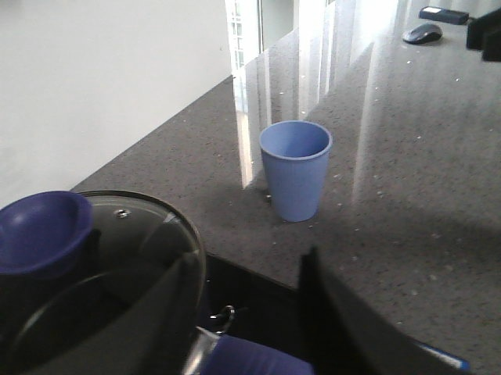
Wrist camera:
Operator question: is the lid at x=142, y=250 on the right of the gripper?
No

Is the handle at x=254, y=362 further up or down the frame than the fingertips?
Down

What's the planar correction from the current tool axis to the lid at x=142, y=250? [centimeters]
Left 7.2 cm; down 7.0 cm

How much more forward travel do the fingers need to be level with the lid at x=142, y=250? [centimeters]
13.1 cm

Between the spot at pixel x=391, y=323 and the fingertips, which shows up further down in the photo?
The spot at pixel x=391, y=323

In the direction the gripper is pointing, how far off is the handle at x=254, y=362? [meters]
0.052 m

